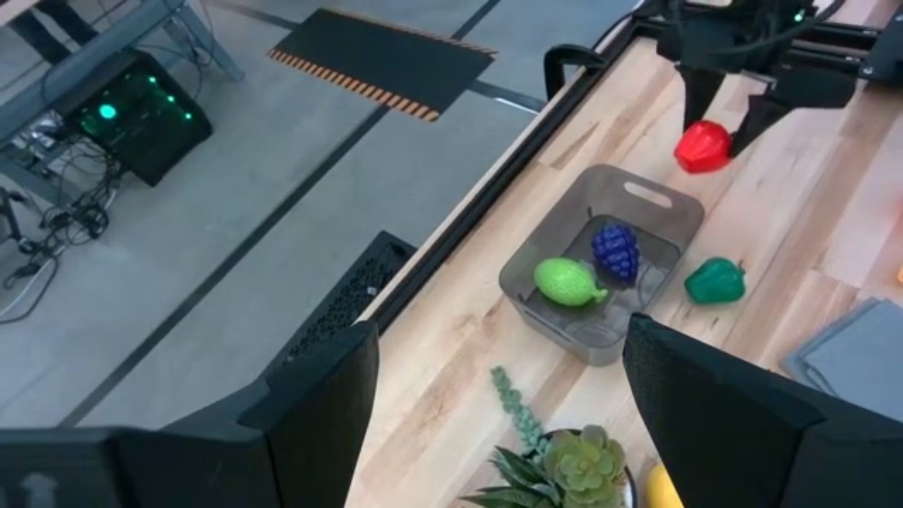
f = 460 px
nearer the camera, the potted plant at (569, 473) or the light green fruit at (562, 277)	The potted plant
true width of the light green fruit at (562, 277)	1.8 inches
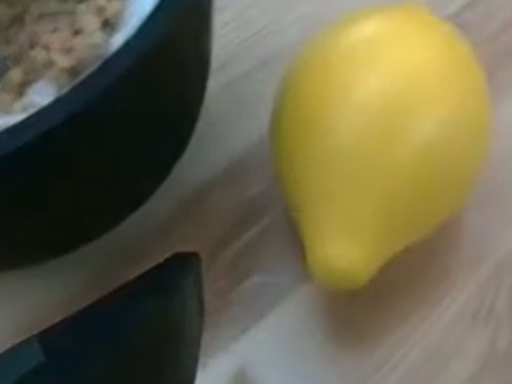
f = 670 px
true width of the yellow lemon at (382, 116)	1.7 inches
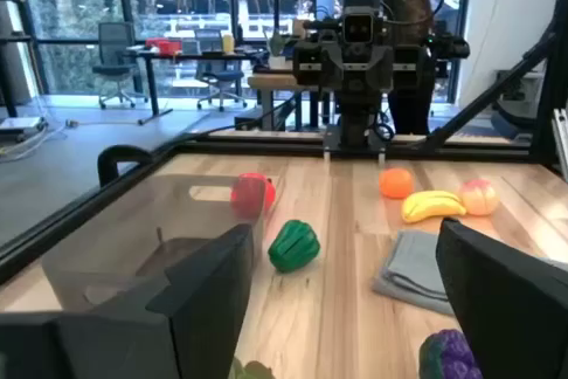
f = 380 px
true width of the dark green pepper at (295, 248)	2.1 inches
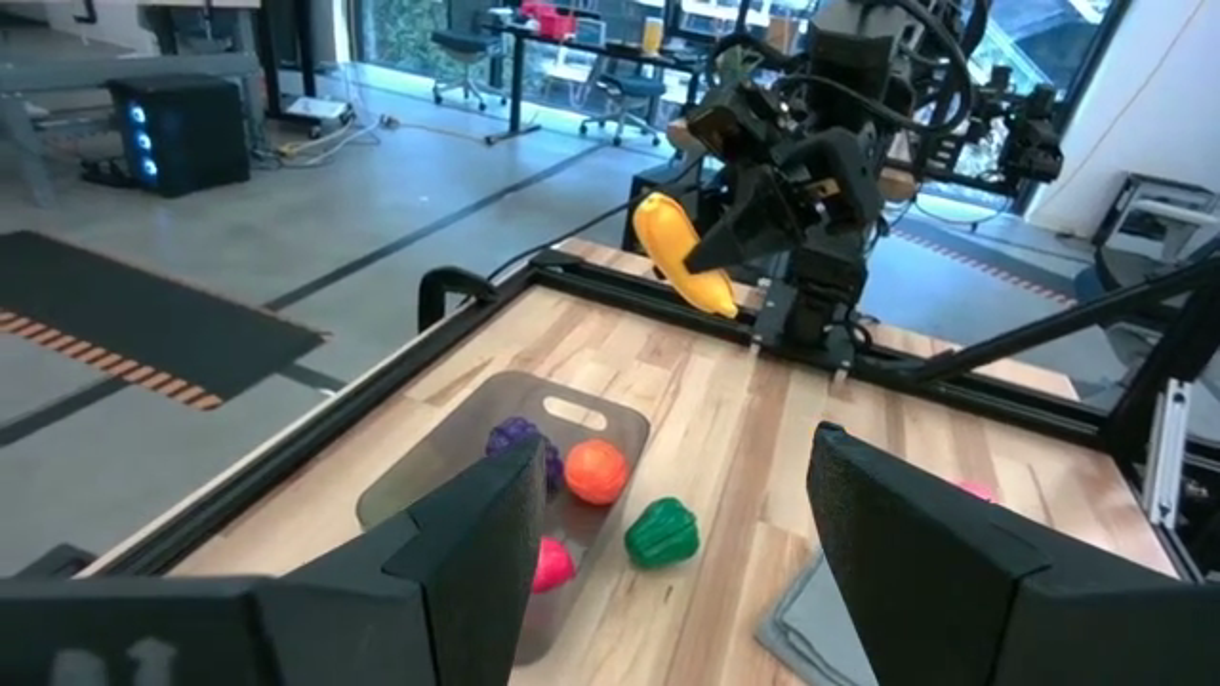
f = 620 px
true width of the dark green toy pepper at (662, 534)	2.0 inches
